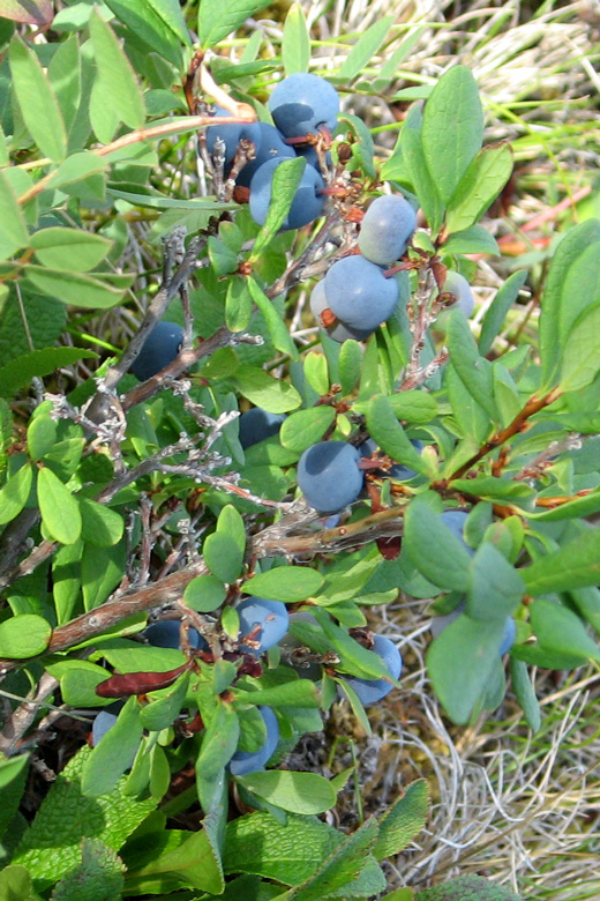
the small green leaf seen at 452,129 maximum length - 1.7 cm
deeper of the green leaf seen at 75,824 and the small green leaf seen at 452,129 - the green leaf
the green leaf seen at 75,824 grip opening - 1.4 cm
